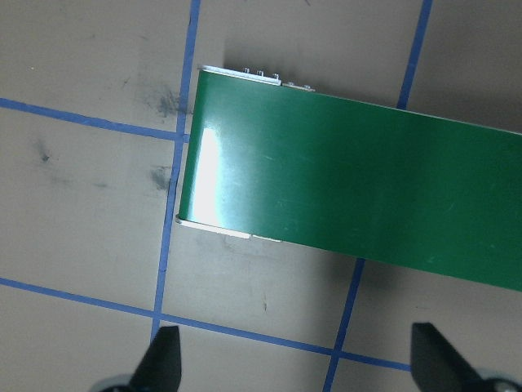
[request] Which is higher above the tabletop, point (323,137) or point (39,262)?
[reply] Point (323,137).
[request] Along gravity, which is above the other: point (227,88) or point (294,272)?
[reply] Point (227,88).
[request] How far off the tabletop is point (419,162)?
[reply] 72 mm.
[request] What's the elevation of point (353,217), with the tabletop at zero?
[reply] 73 mm.
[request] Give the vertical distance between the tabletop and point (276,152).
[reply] 72 mm.
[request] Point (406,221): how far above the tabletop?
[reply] 73 mm.
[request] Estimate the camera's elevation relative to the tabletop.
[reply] 440 mm.
